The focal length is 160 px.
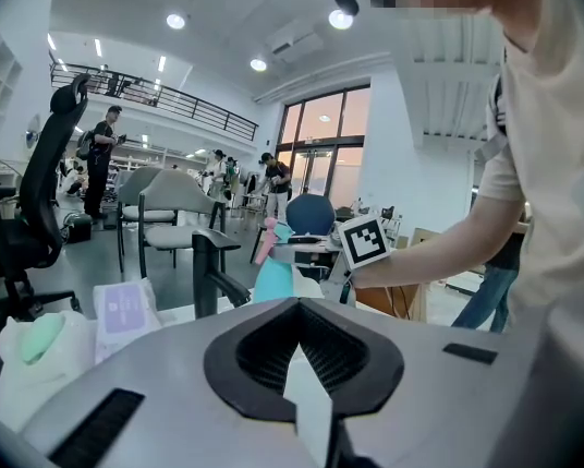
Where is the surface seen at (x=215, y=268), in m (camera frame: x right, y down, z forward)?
(-0.116, 0.054, 0.237)

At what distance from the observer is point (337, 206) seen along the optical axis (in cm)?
430.9

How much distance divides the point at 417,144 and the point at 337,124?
242.9cm

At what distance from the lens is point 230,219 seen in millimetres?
3779

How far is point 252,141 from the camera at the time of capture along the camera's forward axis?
589.0 centimetres

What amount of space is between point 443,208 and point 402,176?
106.3 centimetres

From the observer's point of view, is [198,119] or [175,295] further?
[198,119]

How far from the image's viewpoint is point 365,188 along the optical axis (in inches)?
136.66

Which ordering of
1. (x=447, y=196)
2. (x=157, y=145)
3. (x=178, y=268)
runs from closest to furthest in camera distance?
(x=178, y=268)
(x=447, y=196)
(x=157, y=145)

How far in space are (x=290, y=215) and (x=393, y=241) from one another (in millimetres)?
2459

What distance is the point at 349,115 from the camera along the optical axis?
384.5cm

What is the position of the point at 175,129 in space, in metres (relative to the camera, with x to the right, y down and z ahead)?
(-3.547, -3.096, 3.820)

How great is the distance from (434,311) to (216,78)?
8332 millimetres

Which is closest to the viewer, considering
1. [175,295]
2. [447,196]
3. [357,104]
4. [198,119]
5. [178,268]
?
[175,295]

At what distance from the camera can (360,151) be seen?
12.364 feet

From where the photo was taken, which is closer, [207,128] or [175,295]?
[175,295]

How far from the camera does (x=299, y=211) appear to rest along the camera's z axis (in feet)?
4.713

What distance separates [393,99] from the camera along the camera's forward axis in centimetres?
271.9

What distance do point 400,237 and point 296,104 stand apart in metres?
5.525

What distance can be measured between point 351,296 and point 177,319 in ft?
1.040

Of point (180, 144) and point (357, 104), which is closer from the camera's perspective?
point (357, 104)

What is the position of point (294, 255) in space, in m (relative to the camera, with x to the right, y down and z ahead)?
(0.004, 0.035, 0.265)

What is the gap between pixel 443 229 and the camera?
2493 millimetres
